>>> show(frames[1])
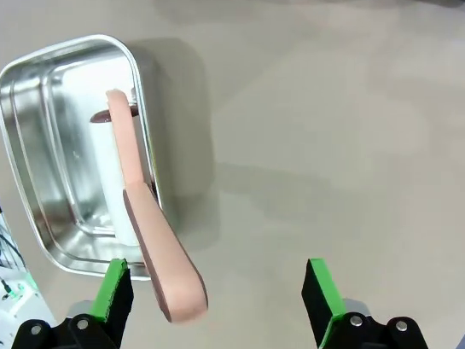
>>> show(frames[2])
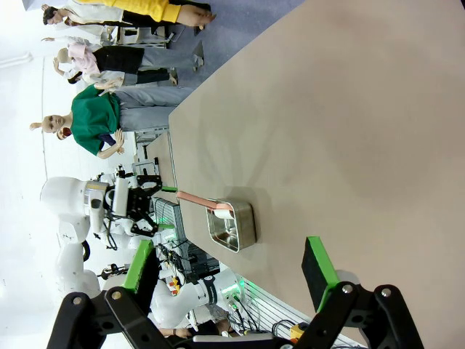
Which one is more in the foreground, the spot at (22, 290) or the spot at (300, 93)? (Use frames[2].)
the spot at (300, 93)
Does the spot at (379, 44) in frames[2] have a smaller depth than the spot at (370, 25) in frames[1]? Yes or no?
no
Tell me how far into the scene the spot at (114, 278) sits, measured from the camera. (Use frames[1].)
11.6 centimeters
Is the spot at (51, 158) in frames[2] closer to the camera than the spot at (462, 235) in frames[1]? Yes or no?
no
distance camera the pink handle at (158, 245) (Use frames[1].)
12.9 centimeters
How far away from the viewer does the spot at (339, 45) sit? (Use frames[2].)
33.7 centimeters
